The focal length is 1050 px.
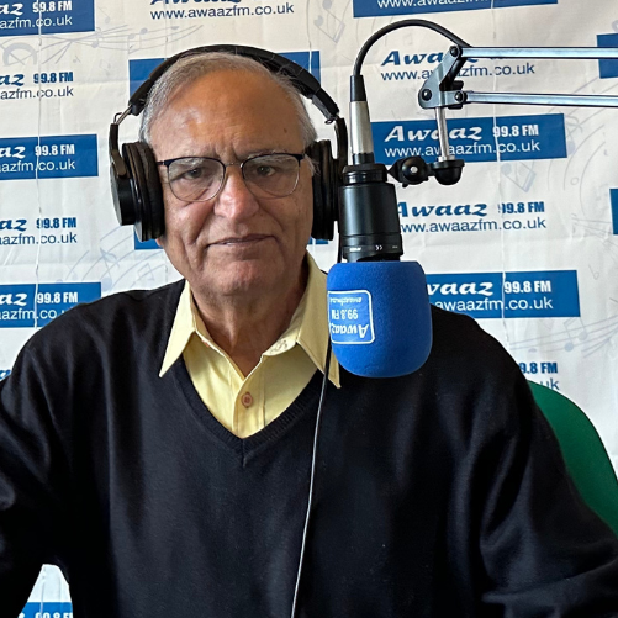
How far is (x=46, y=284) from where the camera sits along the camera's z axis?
2.45 metres

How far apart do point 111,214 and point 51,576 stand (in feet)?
2.76

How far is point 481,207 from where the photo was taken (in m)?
2.39

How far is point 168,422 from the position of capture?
4.52ft

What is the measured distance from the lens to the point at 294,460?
52.2 inches

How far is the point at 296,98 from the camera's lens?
1436 mm

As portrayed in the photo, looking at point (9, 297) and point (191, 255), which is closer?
point (191, 255)

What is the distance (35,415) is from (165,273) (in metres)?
1.08

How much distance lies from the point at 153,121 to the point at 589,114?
1.27 metres

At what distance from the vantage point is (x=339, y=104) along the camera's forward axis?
243 centimetres

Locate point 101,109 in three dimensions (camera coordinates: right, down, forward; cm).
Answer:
(-50, -48, 245)

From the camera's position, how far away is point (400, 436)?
52.1 inches

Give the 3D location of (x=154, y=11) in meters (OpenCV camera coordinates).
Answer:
(-0.37, -0.71, 2.45)

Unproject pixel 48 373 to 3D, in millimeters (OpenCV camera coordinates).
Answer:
(-353, 86, 1413)

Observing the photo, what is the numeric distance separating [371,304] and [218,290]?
1.67ft

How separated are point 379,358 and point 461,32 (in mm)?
1654

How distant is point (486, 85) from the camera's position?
7.84 ft

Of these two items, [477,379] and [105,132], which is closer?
[477,379]

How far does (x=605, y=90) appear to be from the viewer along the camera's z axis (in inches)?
92.5

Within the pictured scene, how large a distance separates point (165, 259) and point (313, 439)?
1.20 meters

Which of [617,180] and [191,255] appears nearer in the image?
[191,255]
